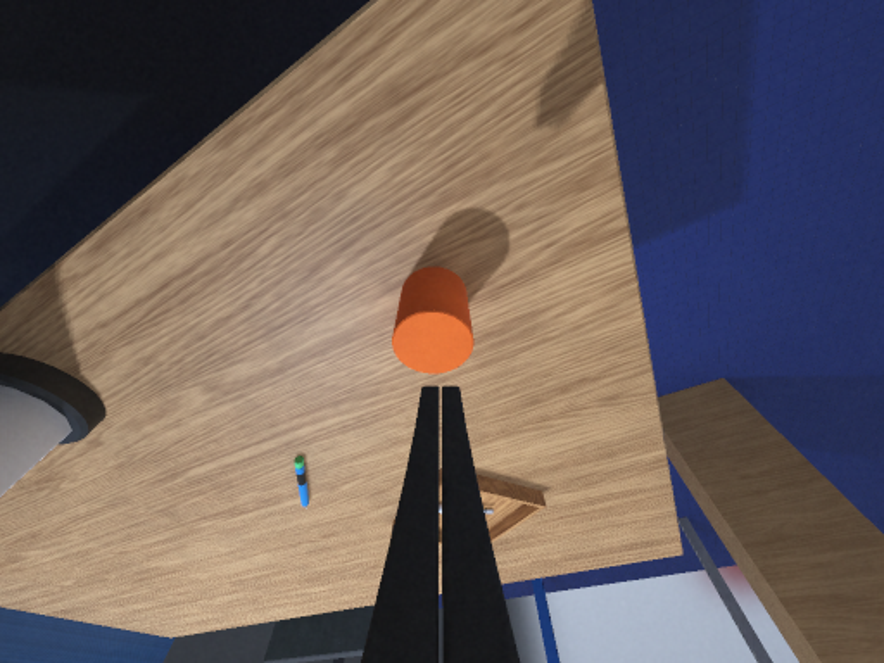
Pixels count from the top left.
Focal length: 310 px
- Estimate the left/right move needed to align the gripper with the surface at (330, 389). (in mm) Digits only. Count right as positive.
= -91
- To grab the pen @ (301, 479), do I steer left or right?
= left
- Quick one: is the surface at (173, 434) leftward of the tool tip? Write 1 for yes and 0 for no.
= 1
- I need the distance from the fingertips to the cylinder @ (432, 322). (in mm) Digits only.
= 56
